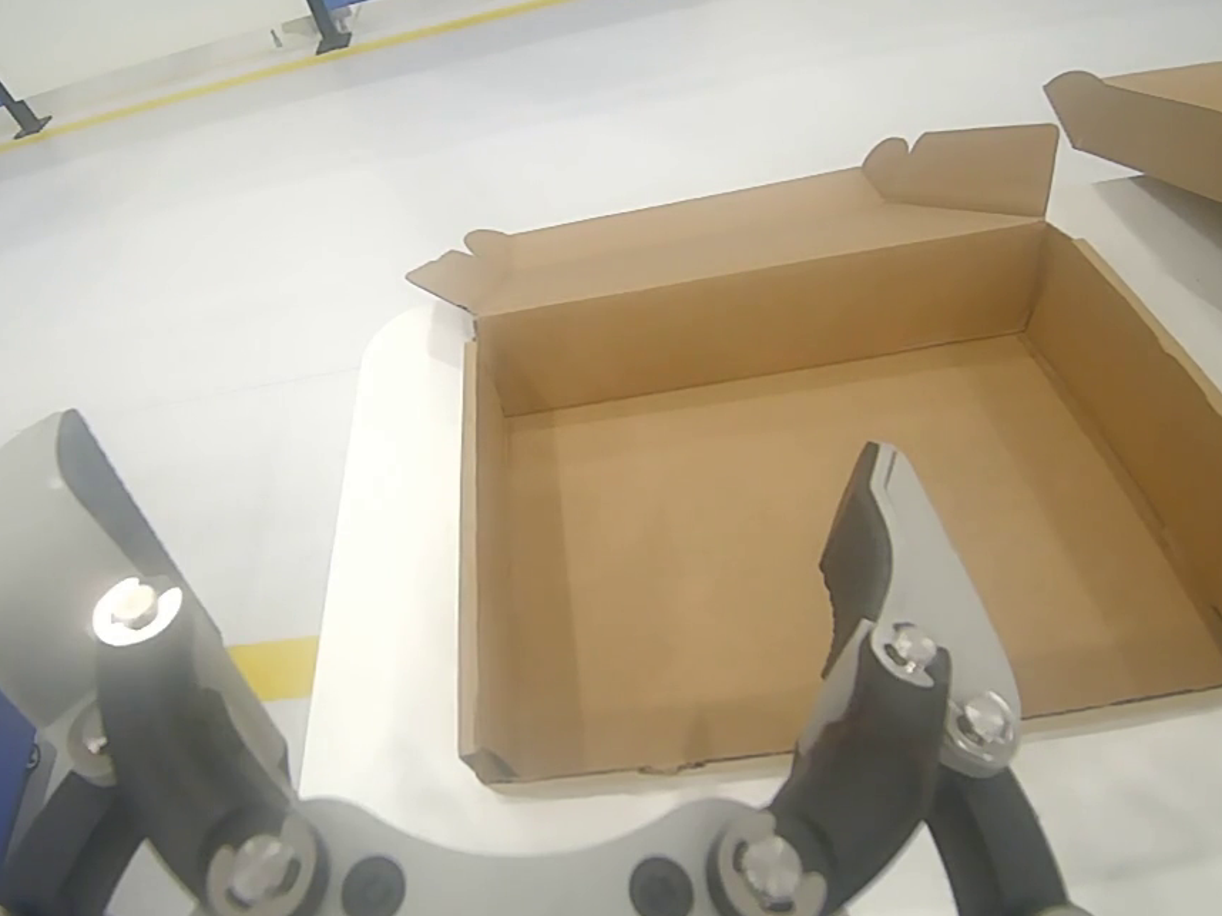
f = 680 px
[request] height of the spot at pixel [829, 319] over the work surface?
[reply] It's 1.1 inches up.
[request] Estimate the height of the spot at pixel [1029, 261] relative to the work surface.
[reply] It's 1.8 inches up.
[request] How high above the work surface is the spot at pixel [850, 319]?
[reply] Its height is 1.0 inches.
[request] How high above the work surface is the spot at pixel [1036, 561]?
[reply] It's 0.0 inches up.
